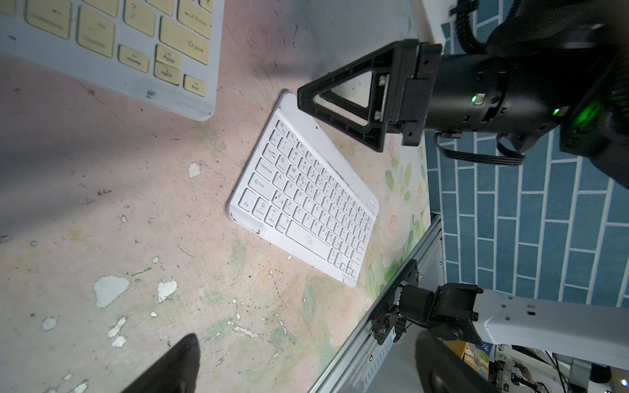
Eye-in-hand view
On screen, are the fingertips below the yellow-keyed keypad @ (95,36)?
Yes
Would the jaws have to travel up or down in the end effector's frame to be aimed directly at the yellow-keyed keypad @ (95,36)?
Up
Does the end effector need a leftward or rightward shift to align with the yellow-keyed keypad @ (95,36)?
Left
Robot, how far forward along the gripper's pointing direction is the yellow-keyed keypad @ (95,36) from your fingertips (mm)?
Approx. 74 mm
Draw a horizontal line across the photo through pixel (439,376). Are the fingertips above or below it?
Above
